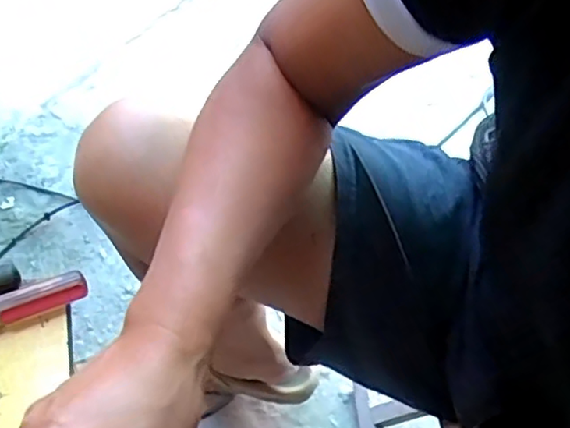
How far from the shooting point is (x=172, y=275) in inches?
12.33

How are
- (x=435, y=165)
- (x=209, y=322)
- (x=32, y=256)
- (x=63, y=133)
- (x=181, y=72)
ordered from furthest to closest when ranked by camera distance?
1. (x=181, y=72)
2. (x=63, y=133)
3. (x=32, y=256)
4. (x=435, y=165)
5. (x=209, y=322)

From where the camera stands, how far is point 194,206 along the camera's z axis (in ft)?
1.102

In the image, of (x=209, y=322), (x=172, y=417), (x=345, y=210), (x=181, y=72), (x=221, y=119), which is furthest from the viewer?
(x=181, y=72)

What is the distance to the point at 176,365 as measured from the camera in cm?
28.8

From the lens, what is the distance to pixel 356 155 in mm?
464

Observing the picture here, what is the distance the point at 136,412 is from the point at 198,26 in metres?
1.214

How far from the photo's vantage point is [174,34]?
4.346 feet

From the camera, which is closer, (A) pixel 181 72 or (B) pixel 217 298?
(B) pixel 217 298

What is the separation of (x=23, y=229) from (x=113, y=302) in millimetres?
202

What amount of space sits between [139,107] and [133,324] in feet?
3.429

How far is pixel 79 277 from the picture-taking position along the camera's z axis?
1.378ft

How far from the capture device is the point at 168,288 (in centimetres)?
31.0

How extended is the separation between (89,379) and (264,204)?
139mm

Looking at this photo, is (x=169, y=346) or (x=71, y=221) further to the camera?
(x=71, y=221)

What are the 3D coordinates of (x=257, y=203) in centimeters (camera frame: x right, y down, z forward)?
(-1.6, -0.6, 35.0)

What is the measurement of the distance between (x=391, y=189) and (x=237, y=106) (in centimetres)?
14.9

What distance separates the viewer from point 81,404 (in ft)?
0.877

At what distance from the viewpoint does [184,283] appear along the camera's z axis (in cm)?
30.8

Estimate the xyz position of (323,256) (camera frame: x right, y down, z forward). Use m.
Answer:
(0.027, 0.031, 0.444)

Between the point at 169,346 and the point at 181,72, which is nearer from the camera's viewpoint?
the point at 169,346

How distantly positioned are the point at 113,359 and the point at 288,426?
58.2 cm

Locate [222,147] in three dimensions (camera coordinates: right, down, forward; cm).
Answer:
(-3.8, -3.9, 36.1)
